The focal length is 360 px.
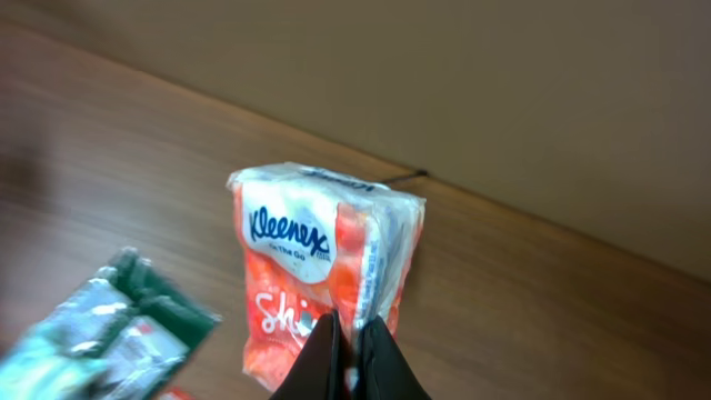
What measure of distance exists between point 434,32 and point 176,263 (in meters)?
0.379

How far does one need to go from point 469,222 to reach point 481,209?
0.032 metres

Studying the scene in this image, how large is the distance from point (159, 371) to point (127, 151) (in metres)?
0.288

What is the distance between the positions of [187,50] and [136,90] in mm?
119

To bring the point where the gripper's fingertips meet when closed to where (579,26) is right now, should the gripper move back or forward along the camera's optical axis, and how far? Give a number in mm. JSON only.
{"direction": "forward", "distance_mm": 201}

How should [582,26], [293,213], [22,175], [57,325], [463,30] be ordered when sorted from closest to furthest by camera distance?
[293,213]
[582,26]
[463,30]
[57,325]
[22,175]

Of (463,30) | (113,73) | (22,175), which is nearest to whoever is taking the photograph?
(463,30)

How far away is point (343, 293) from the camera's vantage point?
8.6 centimetres

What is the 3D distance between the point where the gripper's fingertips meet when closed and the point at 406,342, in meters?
0.354

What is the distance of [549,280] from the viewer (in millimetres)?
481

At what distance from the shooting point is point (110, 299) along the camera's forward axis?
1.255 ft

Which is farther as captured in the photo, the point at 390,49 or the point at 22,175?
the point at 22,175

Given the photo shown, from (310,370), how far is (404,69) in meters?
0.375

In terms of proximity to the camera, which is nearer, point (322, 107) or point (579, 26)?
point (579, 26)

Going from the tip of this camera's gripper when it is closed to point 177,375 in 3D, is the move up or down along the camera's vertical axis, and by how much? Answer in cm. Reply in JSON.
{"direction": "down", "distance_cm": 14.6}

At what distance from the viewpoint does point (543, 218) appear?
52.3 centimetres

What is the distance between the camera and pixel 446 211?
1.666 feet

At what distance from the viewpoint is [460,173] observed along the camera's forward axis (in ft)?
1.653

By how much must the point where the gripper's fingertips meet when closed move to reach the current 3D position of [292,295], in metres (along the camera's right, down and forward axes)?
(-0.016, -0.008, 0.006)

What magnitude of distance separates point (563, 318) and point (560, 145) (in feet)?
0.735

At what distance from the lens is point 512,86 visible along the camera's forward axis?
36.2cm

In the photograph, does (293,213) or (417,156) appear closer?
(293,213)

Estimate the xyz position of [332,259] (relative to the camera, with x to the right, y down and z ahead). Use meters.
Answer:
(-0.005, 0.015, 0.089)

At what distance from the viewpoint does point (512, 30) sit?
317mm

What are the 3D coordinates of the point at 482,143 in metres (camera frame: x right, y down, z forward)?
(0.161, -0.068, 0.442)

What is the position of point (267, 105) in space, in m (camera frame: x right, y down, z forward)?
(-0.122, -0.136, 0.517)

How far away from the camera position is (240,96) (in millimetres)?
520
